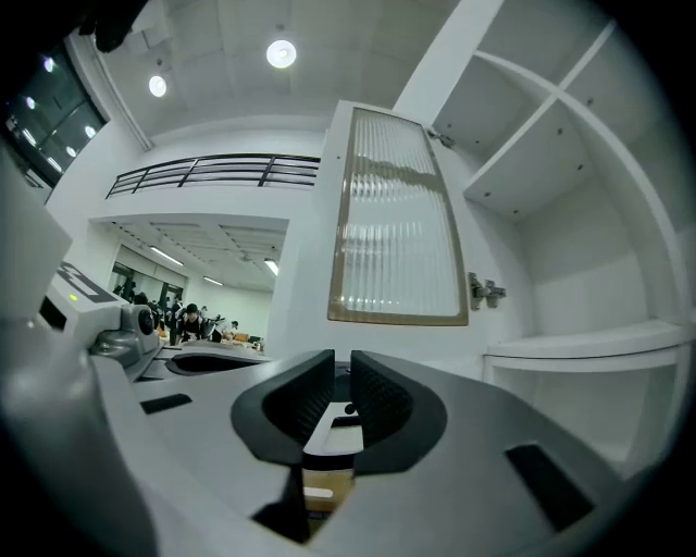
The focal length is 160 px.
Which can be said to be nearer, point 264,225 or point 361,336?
point 361,336

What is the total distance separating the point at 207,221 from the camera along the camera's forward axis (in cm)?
186.9

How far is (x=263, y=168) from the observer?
2134 millimetres

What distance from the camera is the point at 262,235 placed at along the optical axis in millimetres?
2621

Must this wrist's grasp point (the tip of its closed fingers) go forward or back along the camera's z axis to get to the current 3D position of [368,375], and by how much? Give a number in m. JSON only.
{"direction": "back", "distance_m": 0.019}

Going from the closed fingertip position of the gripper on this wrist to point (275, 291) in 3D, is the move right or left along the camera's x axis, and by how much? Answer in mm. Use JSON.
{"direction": "left", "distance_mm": 641}

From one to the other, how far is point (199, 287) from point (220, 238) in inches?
122.09

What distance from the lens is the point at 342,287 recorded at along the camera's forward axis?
8.03 inches

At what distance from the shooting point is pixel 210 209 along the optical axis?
1.69m

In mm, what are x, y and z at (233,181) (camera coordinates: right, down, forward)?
(-1691, -1423, 2046)

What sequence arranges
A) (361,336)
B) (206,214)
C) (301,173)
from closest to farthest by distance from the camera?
(361,336)
(206,214)
(301,173)

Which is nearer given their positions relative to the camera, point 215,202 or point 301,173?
point 215,202

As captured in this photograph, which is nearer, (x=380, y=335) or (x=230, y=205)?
(x=380, y=335)

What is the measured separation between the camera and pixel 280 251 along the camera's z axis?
311.9 cm

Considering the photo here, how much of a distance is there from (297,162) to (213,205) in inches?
54.79

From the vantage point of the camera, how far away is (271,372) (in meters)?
0.07

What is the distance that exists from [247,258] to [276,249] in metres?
0.94

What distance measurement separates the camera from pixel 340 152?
0.28 meters

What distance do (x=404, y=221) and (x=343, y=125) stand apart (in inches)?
11.34

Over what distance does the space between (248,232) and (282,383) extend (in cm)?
306.8

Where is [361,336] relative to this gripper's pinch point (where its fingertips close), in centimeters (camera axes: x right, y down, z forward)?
(2.8, 2.2, 8.2)

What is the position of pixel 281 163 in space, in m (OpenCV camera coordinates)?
(-0.970, -1.711, 2.185)

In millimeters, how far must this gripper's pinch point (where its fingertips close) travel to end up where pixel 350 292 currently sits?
103

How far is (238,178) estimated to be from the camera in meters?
2.04

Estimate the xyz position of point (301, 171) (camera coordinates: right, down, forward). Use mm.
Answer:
(-635, -1557, 2222)

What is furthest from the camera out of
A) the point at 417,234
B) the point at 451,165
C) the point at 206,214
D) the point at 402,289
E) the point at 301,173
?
the point at 301,173

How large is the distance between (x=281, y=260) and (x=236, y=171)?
1.88 m
